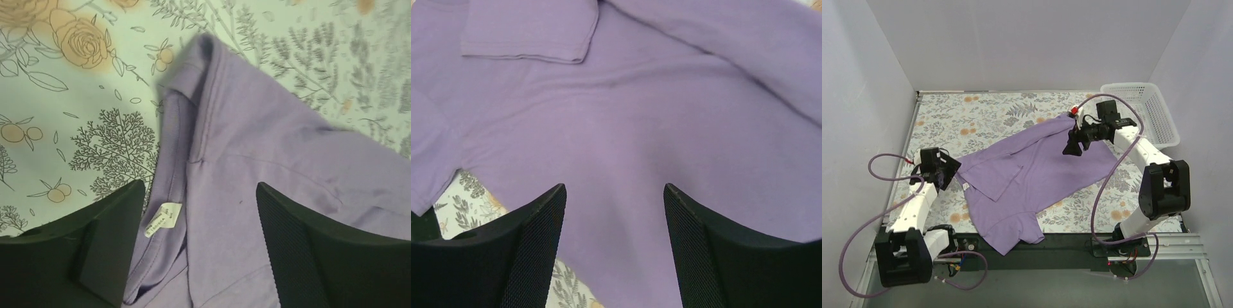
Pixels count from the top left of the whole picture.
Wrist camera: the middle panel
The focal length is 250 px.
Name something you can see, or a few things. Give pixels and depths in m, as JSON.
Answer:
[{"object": "folded-in sleeve", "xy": [526, 32], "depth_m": 0.329}]

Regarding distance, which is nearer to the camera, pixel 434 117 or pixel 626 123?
pixel 626 123

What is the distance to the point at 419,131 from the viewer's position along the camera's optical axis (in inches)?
14.25

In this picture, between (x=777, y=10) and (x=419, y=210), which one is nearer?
(x=777, y=10)

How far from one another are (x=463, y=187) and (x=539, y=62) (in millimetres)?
194

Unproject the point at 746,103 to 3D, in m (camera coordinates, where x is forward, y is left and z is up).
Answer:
(0.255, -0.133, 0.054)

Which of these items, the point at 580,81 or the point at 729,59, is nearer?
the point at 729,59

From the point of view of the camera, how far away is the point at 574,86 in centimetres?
30.5

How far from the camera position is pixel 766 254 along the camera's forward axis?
0.155ft

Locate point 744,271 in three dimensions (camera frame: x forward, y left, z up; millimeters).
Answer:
(55, -29, -25)

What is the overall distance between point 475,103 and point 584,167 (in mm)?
184

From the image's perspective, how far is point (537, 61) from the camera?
0.321 m

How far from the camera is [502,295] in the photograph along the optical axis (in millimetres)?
70

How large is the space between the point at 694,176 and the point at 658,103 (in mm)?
89

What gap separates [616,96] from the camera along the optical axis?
0.291 metres

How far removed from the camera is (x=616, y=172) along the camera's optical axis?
0.283 meters

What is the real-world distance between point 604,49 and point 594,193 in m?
0.170

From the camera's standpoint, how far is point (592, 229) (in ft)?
0.935
